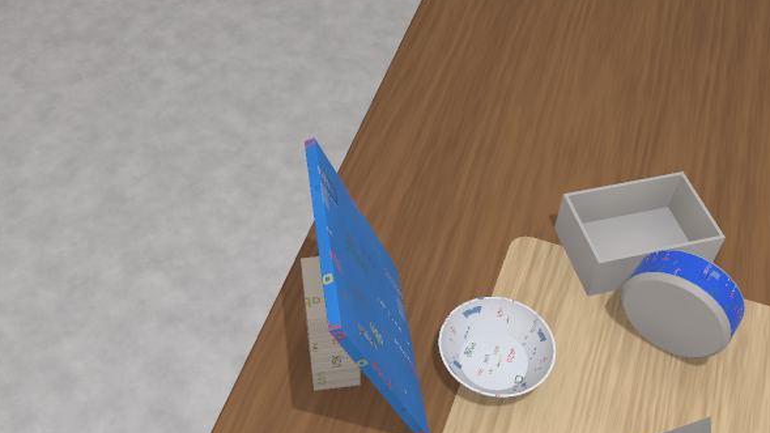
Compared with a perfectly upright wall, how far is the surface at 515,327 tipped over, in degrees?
42 deg

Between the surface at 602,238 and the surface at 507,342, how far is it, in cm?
13.8cm

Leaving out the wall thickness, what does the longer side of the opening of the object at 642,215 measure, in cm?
10.4cm

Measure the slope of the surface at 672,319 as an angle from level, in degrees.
90 deg

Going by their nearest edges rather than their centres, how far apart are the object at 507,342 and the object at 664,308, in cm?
6.2cm

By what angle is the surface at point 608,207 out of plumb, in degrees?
0 deg

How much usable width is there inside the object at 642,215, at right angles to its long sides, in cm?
6.9cm

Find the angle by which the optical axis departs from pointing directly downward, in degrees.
40 deg

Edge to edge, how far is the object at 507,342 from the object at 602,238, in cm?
5.9cm

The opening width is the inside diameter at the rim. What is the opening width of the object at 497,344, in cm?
8.5cm

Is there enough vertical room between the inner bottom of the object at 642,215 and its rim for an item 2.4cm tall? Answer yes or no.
yes

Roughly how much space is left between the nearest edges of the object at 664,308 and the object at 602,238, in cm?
0.8cm

